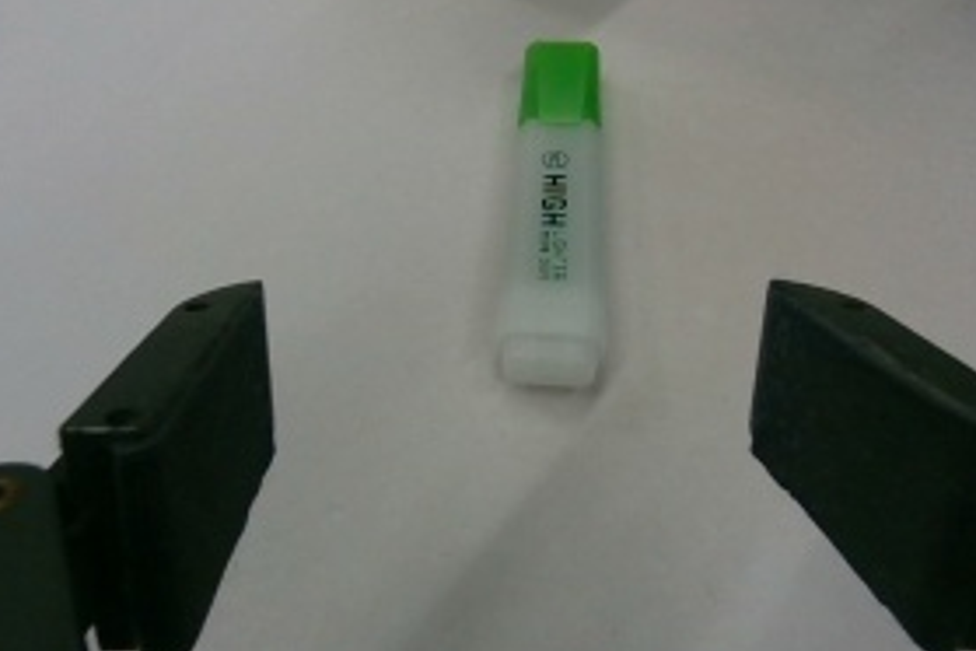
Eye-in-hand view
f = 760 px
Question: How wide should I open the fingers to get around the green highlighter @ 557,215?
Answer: 23 mm.

